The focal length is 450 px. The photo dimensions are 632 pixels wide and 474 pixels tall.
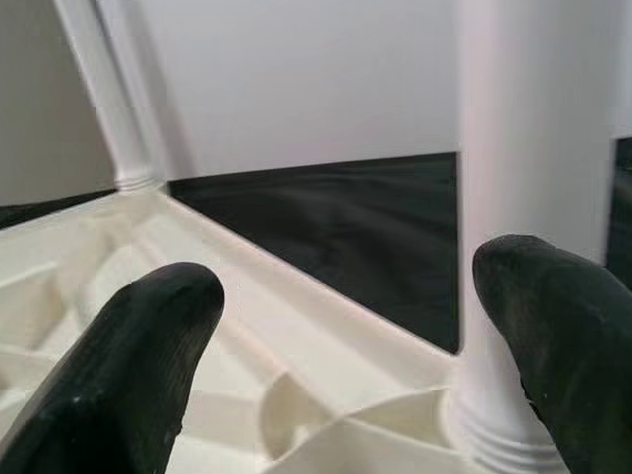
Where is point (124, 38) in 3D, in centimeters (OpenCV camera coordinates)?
(-25.5, -26.5, 58.2)

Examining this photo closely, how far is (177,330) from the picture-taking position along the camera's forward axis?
0.076 m

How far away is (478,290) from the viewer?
0.102 meters

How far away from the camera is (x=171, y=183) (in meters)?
0.635

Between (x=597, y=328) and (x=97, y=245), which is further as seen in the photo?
(x=97, y=245)

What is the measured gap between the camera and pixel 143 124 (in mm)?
613

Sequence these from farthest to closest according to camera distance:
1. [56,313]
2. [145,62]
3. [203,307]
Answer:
1. [145,62]
2. [56,313]
3. [203,307]

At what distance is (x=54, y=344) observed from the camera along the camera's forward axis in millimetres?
272

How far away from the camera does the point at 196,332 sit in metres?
0.083

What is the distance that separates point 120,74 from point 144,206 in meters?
0.202

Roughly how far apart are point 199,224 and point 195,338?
372mm

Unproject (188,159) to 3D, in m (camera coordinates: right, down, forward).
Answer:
(-0.176, -0.107, 0.613)

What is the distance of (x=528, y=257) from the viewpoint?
0.283ft

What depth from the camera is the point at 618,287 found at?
71 millimetres

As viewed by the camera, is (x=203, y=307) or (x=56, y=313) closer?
(x=203, y=307)

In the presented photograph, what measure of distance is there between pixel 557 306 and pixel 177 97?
595 millimetres

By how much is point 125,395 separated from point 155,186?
618 millimetres

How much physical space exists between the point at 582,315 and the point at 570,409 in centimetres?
1.4

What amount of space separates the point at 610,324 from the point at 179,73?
23.71 inches

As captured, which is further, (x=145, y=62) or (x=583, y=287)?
(x=145, y=62)

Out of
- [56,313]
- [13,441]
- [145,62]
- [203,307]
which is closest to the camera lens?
[13,441]

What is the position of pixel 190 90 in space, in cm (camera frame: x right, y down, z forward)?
(-16.5, -19.3, 58.0)

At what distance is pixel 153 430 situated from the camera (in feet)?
0.217
